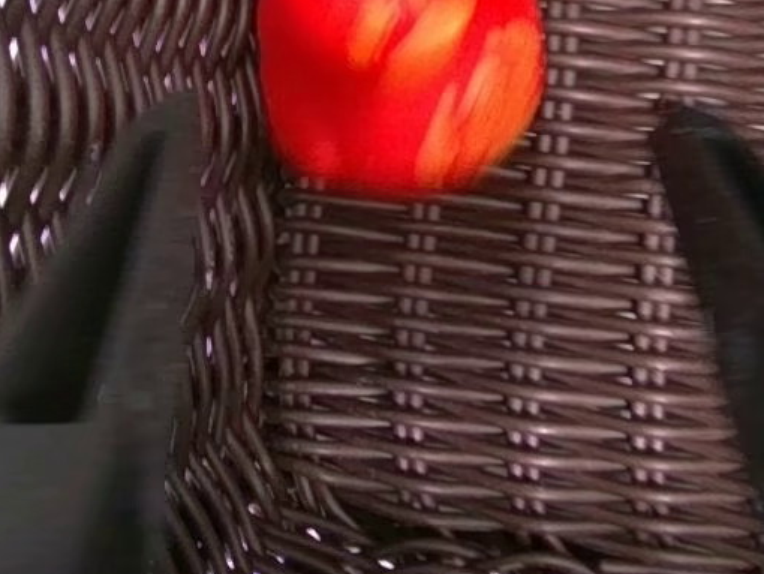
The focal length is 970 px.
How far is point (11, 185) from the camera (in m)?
0.117
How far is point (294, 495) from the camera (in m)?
0.179
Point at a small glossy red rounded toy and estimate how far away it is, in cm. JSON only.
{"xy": [399, 23], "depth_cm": 14.9}
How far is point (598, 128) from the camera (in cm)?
17.5
